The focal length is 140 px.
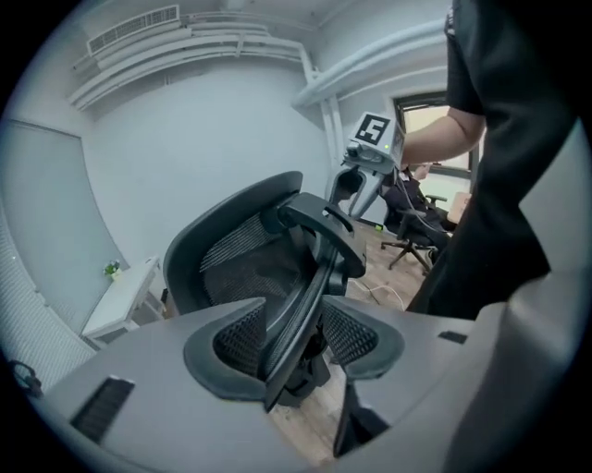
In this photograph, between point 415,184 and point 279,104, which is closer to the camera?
point 415,184

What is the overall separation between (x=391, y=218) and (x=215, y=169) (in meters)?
2.073

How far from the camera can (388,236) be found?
186.9 centimetres

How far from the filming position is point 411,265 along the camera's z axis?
4.325 ft

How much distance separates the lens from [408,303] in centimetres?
97.7

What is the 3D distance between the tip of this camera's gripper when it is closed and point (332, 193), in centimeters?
21.6

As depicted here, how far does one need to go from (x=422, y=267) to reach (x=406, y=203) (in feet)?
2.822

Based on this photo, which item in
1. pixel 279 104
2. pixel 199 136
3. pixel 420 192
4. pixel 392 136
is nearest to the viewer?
pixel 392 136

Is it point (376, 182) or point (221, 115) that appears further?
point (221, 115)

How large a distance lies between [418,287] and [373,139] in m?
1.546

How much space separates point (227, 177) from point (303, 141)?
1.290 m

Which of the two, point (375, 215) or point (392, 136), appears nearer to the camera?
point (392, 136)

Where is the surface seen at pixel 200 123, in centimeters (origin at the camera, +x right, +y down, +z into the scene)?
(-110.9, -128.6, 116.1)

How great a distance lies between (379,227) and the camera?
2.033 meters

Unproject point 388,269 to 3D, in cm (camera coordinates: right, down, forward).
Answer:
(103.5, 39.3, 137.1)

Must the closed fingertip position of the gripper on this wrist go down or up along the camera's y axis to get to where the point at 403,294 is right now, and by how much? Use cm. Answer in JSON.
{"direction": "down", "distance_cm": 51.5}

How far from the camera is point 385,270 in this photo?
137.8cm

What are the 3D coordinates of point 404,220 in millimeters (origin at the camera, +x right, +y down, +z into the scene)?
(955, -124, 1048)

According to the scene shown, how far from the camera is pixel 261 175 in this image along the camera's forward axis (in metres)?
1.811

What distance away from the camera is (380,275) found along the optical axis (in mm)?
1334

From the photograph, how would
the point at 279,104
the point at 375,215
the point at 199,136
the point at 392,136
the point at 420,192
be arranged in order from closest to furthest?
the point at 392,136, the point at 420,192, the point at 199,136, the point at 279,104, the point at 375,215

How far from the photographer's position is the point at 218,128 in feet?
4.272

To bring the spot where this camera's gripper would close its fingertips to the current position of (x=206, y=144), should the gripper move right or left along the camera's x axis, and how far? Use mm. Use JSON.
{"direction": "left", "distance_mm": 1059}

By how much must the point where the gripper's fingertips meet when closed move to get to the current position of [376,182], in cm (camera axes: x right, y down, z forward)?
(12.9, -14.3, 10.3)

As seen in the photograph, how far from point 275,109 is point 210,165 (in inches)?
46.51

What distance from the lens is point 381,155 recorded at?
0.657 feet

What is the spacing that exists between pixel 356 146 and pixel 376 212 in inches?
85.75
